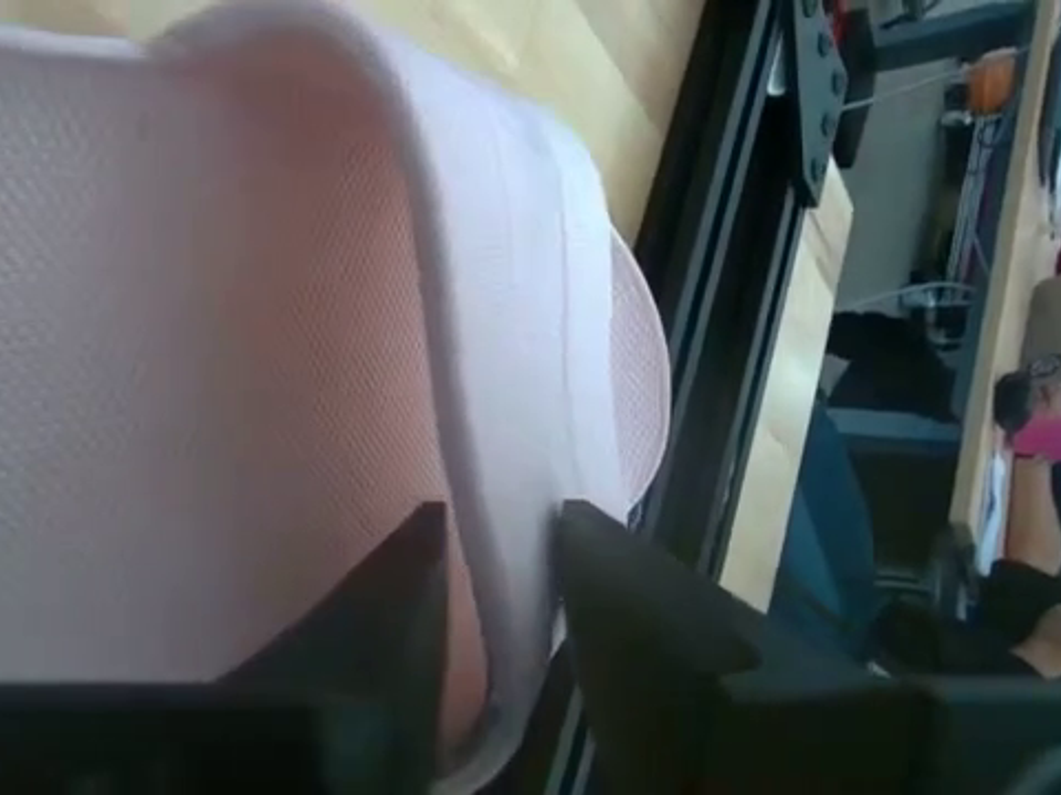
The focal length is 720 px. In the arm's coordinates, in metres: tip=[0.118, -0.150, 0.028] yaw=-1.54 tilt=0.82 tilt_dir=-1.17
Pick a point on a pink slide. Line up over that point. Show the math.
Pink slide: pixel (502, 509)
Going straight down, the gripper lands at: (380, 491)
Error right in the picture ≈ -0.014 m (measured parallel to the ground, though from here the point appears right of the landing spot)
Error up in the picture ≈ 0.006 m (measured parallel to the ground, though from here the point appears below the landing spot)
Picture right, in the arm's axes = (cos(yaw), sin(yaw)) = (cos(-1.54), sin(-1.54)) = (0.031, -1.000)
Picture up, in the arm's axes = (-sin(yaw), cos(yaw)) = (1.000, 0.031)
Move = error right · picture right + error up · picture up = -0.014 · (0.031, -1.000) + 0.006 · (1.000, 0.031) = (0.006, 0.014) m
Goal = tip + move = (0.118, -0.150) + (0.006, 0.014) = (0.124, -0.136) m
Length of the move = √(0.006² + 0.014²) = 0.015 m
Already lined up (within 0.02 m)? 0.015 < 0.02, so yes
